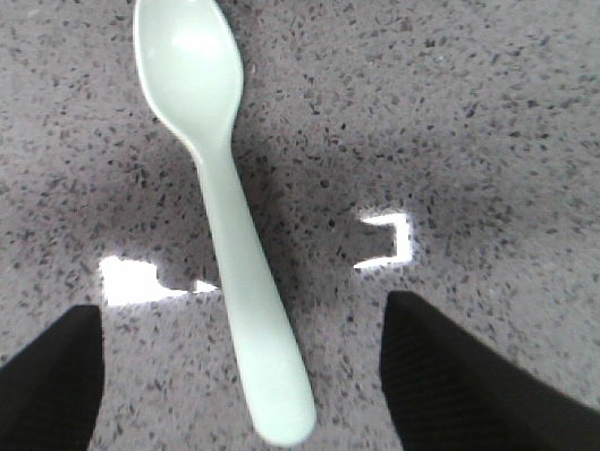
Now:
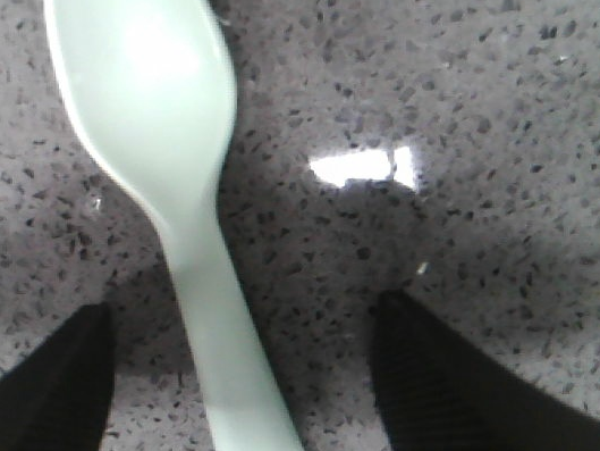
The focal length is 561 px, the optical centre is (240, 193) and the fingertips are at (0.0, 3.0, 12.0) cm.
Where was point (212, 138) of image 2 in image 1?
[228, 97]
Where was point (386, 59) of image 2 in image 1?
[333, 59]
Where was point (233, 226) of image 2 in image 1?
[240, 165]
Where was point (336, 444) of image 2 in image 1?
[310, 321]
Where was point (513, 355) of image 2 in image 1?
[425, 254]
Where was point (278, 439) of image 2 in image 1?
[269, 307]
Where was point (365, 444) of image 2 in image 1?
[330, 321]
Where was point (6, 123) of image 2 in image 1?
[100, 98]
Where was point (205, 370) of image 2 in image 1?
[220, 249]
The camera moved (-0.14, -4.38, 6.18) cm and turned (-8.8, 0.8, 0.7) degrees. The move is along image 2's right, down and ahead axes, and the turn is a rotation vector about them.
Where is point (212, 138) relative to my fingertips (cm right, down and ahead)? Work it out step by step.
Same point in image 1: (228, 97)
Lens distortion: small
Corrected for the turn = (228, 97) rotated by (8.8, -0.8, -0.7) degrees = (218, 5)
Shift in y = 5 − 138 = -133 px
Pixels from centre = 5 − 193 = -188 px
Depth = (focal length × move down − pixels from centre × move ahead) ÷ shift = (561 × (-4.38) − (-188) × 6.18) ÷ (-133) = (-2457.18 − (-1161.84)) ÷ (-133) = -1295.34 ÷ (-133) = 9.7 cm
Right of the camera = (x − centre x) × depth ÷ focal length = (212 − 240) × 9.7 ÷ 561 = -0.5 cm
Down from the camera = (y − centre y) × depth ÷ focal length = (138 − 193) × 9.7 ÷ 561 = -1.0 cm
From the fingertips = (right, down, depth) − fingertips = (-0.5, -1.0, 9.7) − (0.0, 3.0, 12.0) = (-0.5, -4.0, -2.3) cm
Between the fingers? no
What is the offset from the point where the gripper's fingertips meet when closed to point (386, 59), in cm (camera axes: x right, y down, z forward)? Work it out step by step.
Same point in image 1: (333, 59)
Lens distortion: small
Corrected for the turn = (333, 59) rotated by (8.8, -0.8, -0.7) degrees = (327, -37)
Shift in y = -37 − 59 = -96 px
Pixels from centre = -37 − 193 = -230 px
Depth = (focal length × move down − pixels from centre × move ahead) ÷ shift = (561 × (-4.38) − (-230) × 6.18) ÷ (-96) = (-2457.18 − (-1421.4)) ÷ (-96) = -1035.78 ÷ (-96) = 10.8 cm
Right of the camera = (x − centre x) × depth ÷ focal length = (386 − 240) × 10.8 ÷ 561 = 2.8 cm
Down from the camera = (y − centre y) × depth ÷ focal length = (59 − 193) × 10.8 ÷ 561 = -2.6 cm
From the fingertips = (right, down, depth) − fingertips = (2.8, -2.6, 10.8) − (0.0, 3.0, 12.0) = (2.8, -5.6, -1.2) cm
Between the fingers? no
